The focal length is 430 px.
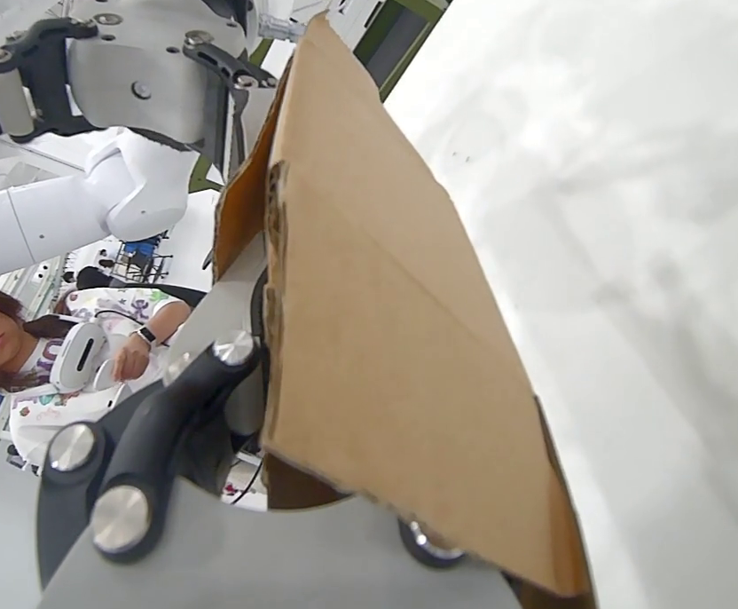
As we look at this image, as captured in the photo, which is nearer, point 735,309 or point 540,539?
point 540,539

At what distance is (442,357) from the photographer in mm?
86

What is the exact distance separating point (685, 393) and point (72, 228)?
52.9 centimetres

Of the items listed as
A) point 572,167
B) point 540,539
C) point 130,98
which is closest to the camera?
point 540,539

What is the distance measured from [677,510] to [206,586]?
23.2cm

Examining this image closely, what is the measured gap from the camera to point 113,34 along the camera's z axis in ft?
0.45

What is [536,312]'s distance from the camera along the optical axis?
30.2cm

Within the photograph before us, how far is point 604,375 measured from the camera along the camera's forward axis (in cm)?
25.8

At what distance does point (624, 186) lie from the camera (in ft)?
0.87

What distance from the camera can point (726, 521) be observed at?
20.0 cm

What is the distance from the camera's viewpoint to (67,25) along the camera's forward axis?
4.89 inches

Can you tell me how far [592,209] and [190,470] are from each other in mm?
285

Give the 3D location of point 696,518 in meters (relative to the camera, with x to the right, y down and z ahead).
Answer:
(0.142, 0.093, 0.210)

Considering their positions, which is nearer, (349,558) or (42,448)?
(349,558)

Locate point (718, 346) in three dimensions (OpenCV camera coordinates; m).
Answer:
(0.160, 0.019, 0.214)

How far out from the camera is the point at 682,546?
213 millimetres

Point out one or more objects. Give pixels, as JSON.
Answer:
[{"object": "carton panel", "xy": [381, 328]}]
